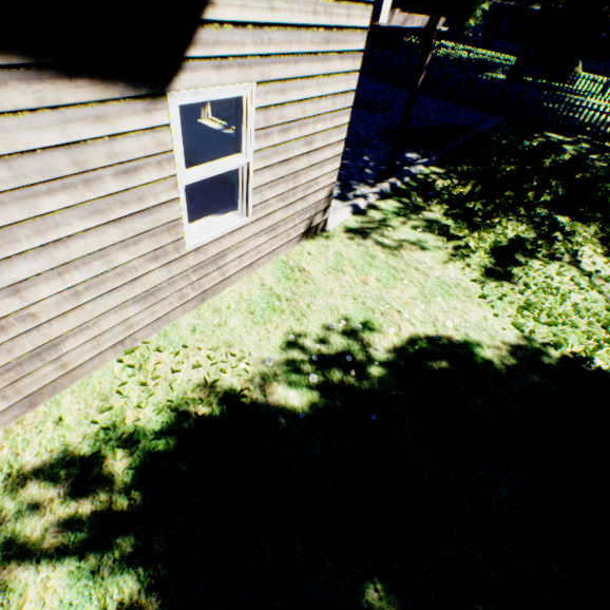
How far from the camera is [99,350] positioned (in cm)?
358

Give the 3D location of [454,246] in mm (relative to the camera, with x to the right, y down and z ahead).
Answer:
(2887, -1135, 6510)

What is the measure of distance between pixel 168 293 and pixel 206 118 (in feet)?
14.8

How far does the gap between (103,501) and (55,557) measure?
1.39ft

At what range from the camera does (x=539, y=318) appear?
17.4 feet

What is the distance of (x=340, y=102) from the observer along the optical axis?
466cm

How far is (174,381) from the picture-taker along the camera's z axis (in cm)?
373

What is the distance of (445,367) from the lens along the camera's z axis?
4.40 metres

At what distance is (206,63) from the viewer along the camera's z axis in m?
2.83

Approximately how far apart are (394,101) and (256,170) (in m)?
13.6

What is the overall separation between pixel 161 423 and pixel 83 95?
285 cm

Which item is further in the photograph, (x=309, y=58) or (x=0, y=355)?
(x=309, y=58)

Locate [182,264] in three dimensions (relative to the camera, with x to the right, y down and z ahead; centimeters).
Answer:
(-142, -47, 387)

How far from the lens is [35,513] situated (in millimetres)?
2759

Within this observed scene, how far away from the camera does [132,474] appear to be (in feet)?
10.0

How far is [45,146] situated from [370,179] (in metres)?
7.21

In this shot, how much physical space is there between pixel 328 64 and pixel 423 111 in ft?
40.3

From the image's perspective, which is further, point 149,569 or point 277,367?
point 277,367

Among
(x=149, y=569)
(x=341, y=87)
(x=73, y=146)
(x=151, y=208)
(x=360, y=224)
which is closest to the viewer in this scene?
(x=73, y=146)

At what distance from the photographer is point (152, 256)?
3.47 metres

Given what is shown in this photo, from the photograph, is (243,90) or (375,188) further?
(375,188)

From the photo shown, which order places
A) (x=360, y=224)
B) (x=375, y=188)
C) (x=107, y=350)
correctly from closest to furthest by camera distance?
1. (x=107, y=350)
2. (x=360, y=224)
3. (x=375, y=188)

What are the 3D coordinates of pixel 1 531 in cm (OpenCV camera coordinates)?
(-234, 174, 265)
